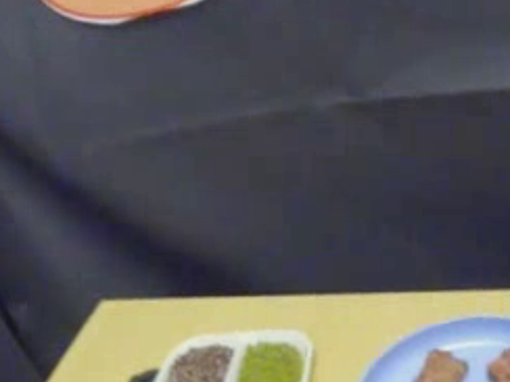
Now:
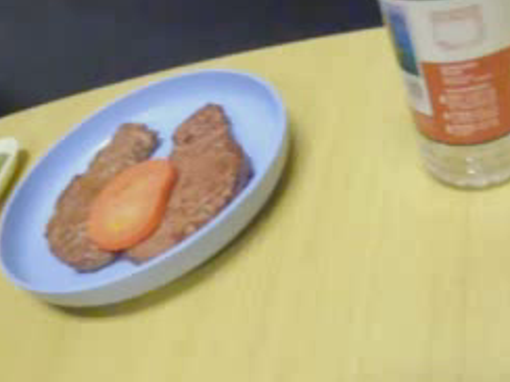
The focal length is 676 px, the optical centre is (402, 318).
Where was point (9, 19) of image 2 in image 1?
[257, 197]
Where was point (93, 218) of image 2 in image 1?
out of view
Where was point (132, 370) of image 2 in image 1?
out of view
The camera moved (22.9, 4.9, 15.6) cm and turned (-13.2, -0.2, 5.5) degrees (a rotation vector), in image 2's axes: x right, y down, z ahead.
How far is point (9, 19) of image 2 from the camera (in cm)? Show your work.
Match in image 1: (257, 197)
Lens distortion: too large to triangulate
Estimated depth ≈ 56.0 cm
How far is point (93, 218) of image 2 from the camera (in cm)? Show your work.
Match in image 1: out of view, so can't triangulate
Estimated depth ≈ 37.5 cm
